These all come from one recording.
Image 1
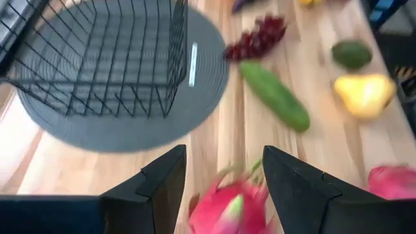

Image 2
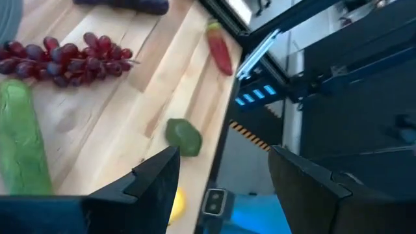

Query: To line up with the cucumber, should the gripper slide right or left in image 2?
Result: left
